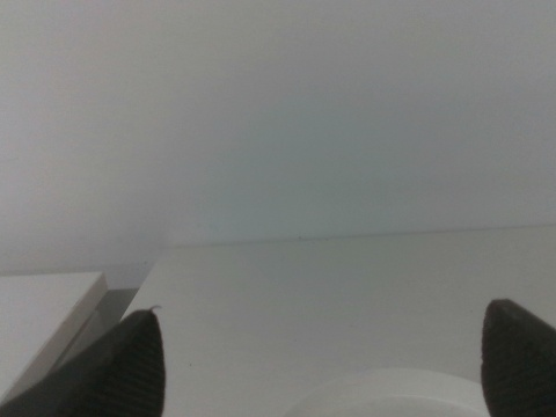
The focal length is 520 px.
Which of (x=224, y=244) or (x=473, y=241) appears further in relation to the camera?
(x=224, y=244)

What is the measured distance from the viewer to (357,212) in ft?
2.138

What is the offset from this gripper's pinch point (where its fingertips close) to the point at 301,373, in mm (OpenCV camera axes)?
(9, 103, 307)

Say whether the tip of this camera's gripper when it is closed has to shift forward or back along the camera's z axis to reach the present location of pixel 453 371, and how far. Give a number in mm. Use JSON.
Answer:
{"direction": "forward", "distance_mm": 288}

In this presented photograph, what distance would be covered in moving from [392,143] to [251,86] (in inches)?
6.95

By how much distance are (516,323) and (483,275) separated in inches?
18.62

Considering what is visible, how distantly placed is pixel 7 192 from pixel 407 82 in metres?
0.503

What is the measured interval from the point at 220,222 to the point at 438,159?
0.280 meters

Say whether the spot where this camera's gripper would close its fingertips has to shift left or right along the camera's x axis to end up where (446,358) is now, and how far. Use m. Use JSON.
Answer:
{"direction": "right", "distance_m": 0.127}

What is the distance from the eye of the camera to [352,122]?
609 mm

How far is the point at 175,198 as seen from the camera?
2.172 feet

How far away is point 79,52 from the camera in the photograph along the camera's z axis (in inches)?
23.66

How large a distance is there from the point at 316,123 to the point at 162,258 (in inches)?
10.02

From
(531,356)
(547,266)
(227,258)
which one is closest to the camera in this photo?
(531,356)

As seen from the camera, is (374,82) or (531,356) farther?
(374,82)

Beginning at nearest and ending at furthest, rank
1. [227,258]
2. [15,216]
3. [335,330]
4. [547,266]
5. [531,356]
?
[531,356]
[335,330]
[547,266]
[227,258]
[15,216]

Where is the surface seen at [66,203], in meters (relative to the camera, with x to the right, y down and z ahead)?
(-0.263, -0.007, 0.673)

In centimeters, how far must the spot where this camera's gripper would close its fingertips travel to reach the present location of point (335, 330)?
36.8

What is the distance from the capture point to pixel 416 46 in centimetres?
57.3

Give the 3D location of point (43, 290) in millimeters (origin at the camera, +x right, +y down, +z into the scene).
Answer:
(-258, 90, 597)

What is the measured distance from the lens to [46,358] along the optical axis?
0.480 meters

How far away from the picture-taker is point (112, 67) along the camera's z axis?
1.985 feet

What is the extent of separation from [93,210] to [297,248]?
0.261 m

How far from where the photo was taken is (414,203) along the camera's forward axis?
2.106 ft

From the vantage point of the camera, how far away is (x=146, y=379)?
0.110m

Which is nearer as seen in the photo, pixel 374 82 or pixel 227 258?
pixel 374 82

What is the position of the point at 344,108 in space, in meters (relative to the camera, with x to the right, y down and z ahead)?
(0.077, -0.116, 0.604)
